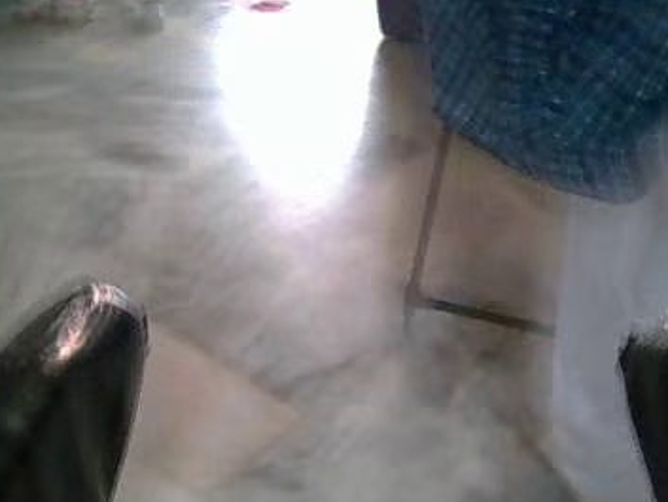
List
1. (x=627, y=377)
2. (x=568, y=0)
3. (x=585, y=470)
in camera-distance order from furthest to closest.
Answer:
(x=585, y=470) → (x=568, y=0) → (x=627, y=377)

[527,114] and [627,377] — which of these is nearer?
[627,377]

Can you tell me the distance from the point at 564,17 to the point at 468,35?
0.475 ft

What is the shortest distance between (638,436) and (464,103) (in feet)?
2.341

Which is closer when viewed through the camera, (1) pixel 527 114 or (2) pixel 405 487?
(1) pixel 527 114

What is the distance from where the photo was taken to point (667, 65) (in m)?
0.568

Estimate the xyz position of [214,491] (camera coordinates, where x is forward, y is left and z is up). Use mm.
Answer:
(986, 157, -314)

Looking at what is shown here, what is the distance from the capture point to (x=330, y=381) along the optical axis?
1.173 meters

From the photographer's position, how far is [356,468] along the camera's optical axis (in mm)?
1036

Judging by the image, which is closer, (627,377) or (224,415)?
(627,377)

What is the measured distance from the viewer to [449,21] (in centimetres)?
77.7

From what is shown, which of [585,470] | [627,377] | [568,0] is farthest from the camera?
[585,470]

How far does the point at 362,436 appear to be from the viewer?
1087 mm

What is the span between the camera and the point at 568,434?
963 mm

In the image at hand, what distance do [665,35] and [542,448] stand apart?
0.693 meters

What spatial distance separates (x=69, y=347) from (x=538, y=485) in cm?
105.4

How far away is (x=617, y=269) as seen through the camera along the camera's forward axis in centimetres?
81.9

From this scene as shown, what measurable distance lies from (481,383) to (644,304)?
0.452 m

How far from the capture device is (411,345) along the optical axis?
1259mm

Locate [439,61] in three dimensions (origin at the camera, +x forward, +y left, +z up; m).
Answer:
(0.802, -0.106, 0.191)

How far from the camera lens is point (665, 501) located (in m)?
0.092

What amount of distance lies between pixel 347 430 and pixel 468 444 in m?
0.174

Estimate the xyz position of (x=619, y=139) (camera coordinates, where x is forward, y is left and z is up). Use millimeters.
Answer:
(615, -222, 86)
